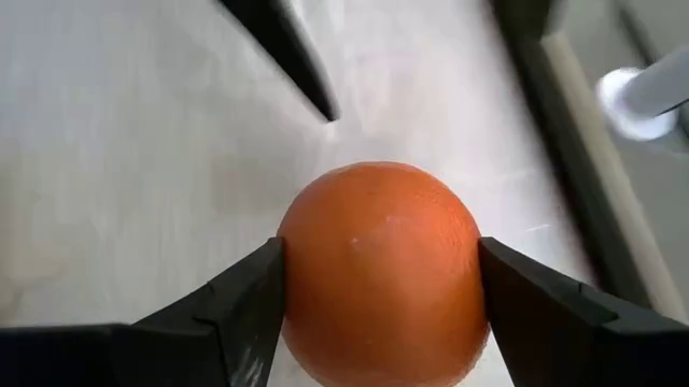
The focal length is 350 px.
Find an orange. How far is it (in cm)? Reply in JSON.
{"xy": [385, 327], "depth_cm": 8.5}
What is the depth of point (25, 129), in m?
0.19
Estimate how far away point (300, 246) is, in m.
0.10
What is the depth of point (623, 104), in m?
0.24
